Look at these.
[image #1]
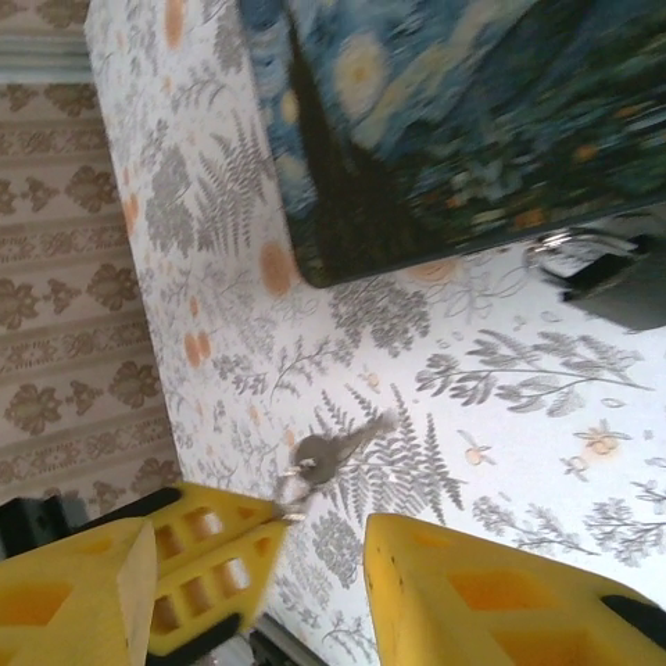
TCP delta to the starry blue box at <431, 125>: 1.8 inches right, 2.4 inches up and 3.3 inches forward
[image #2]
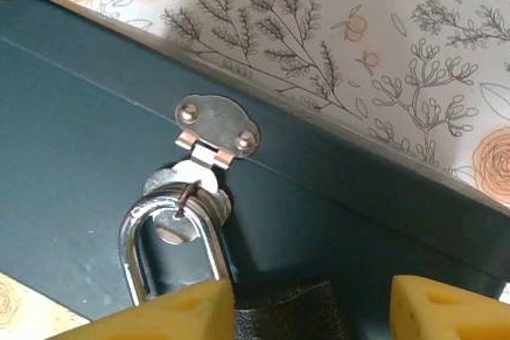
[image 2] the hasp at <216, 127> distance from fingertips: 1.8 inches
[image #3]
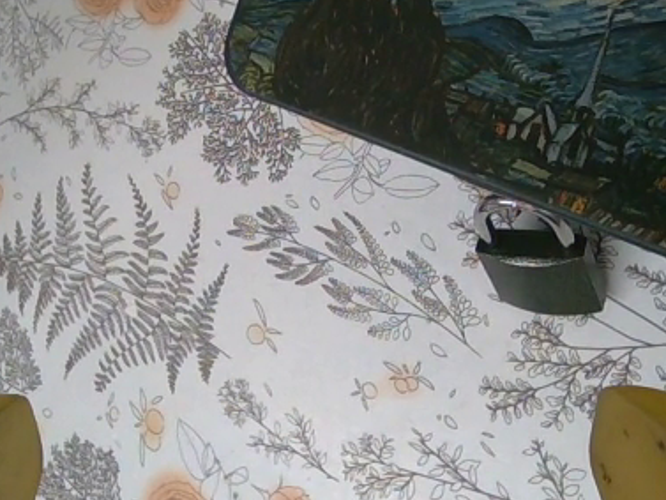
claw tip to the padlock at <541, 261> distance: 4.7 inches
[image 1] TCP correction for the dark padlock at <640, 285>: 4.3 inches right and 0.8 inches up
